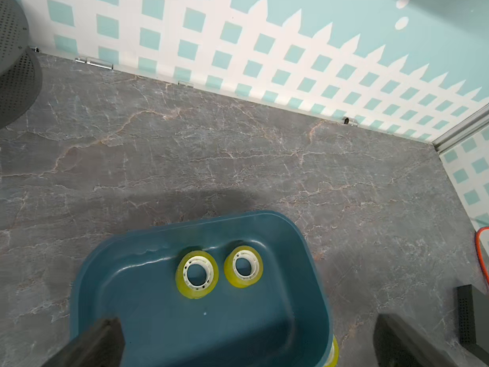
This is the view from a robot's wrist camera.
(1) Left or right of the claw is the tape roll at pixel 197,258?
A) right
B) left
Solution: B
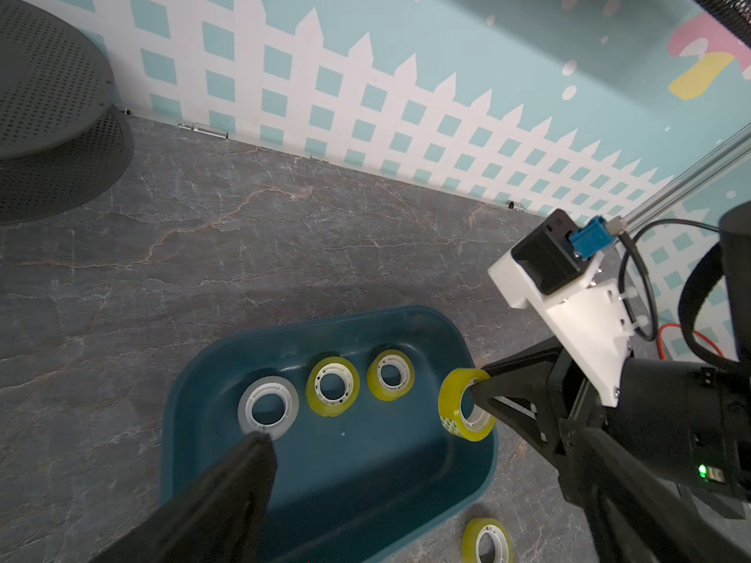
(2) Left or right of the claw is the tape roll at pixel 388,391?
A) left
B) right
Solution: A
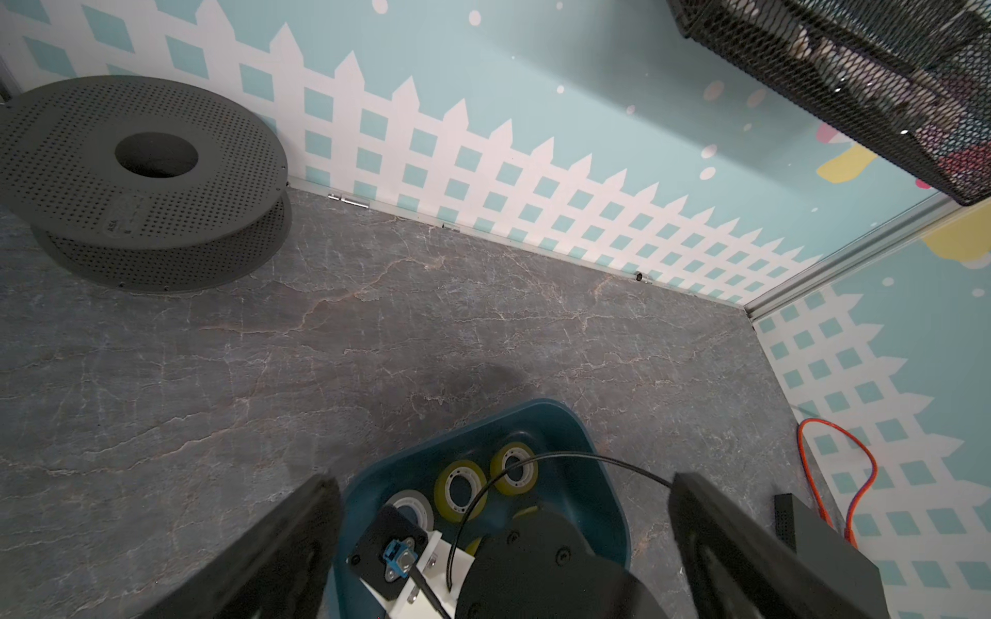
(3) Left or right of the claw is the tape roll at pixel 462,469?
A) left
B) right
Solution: A
